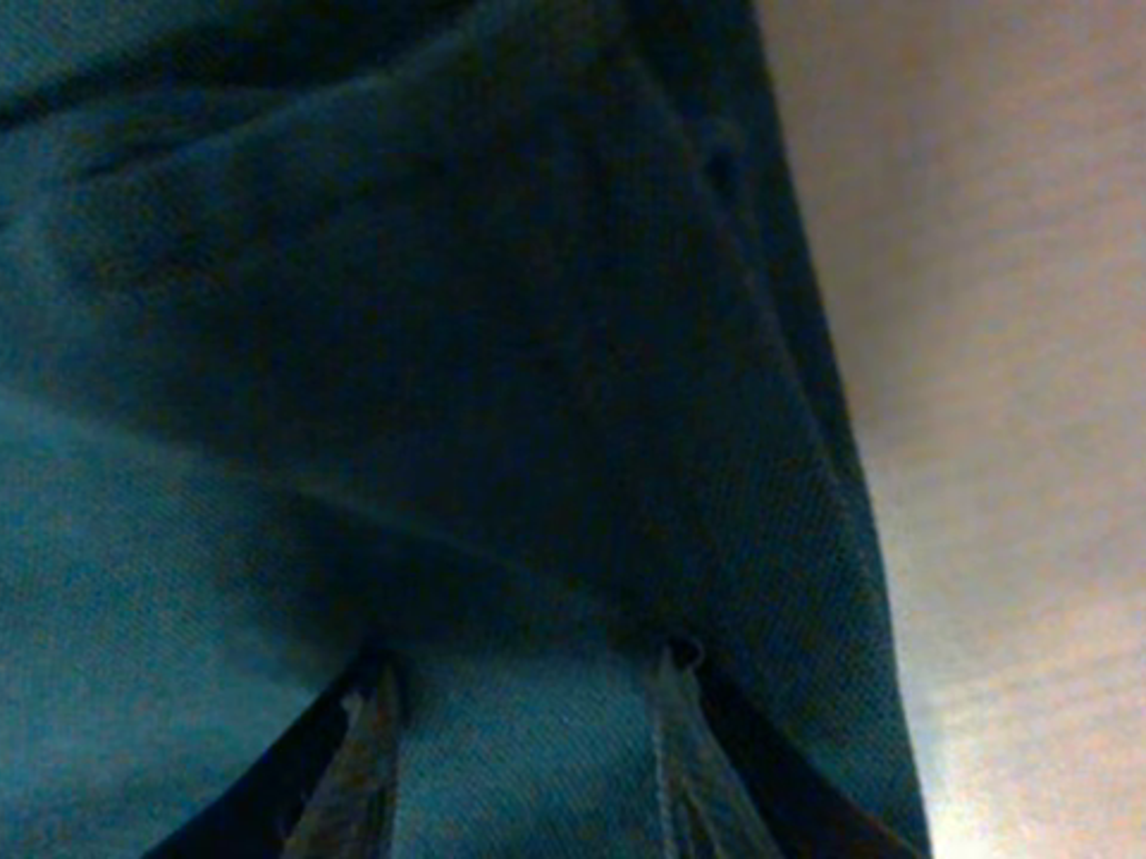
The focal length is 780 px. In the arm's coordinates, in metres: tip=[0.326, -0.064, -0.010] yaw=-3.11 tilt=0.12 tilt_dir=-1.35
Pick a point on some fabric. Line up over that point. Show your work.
Fabric: at (299, 354)
Spot straight below the gripper: (521, 698)
Gap right in the picture ≈ -0.024 m
Gap up in the picture ≈ 0.044 m
Picture right, in the arm's axes = (cos(yaw), sin(yaw)) = (cos(-3.11), sin(-3.11)) = (-1.000, -0.032)
Picture up, in the arm's axes = (-sin(yaw), cos(yaw)) = (0.032, -1.000)
Move = gap right * picture right + gap up * picture up = -0.024 * (-1.000, -0.032) + 0.044 * (0.032, -1.000) = (0.025, -0.043) m
Target = tip + move = (0.326, -0.064) + (0.025, -0.043) = (0.351, -0.107) m
Distance to move = sqrt(0.025^2 + (-0.043)^2) = 0.050 m
Lined up before moving (within 0.02 m)? 0.050 >= 0.02, so no
